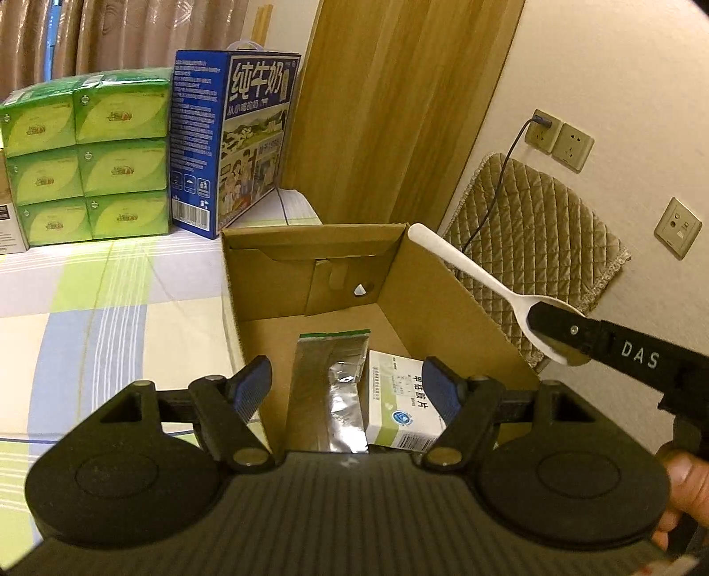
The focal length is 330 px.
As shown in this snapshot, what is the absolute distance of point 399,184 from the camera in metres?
0.782

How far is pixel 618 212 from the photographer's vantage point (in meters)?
0.492

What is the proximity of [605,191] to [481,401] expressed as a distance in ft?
2.260

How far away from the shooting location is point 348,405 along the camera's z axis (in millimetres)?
259

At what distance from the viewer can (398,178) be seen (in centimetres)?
76.6

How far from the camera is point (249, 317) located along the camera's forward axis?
0.371 m

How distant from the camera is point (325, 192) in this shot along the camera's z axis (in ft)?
2.292

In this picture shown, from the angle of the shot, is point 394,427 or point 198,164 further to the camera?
point 198,164

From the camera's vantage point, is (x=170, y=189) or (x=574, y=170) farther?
(x=574, y=170)

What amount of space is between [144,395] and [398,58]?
68.8 centimetres

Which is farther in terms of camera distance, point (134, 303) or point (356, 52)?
point (356, 52)

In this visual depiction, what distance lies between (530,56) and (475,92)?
0.185 metres

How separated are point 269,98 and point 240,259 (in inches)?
11.96

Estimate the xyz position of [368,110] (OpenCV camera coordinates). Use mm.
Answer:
(40, -347, 606)

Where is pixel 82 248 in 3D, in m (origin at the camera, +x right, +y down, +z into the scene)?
(-0.405, -0.051, 0.382)

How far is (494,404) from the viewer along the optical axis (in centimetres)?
8.0

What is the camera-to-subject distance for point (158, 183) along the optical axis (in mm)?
393

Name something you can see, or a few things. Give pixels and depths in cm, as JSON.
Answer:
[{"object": "white-green medicine box", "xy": [401, 399], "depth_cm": 28.5}, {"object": "open cardboard box", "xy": [443, 293], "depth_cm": 33.2}, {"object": "blue milk carton", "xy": [231, 138], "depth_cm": 40.2}, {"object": "silver foil packet", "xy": [326, 390], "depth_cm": 27.1}]
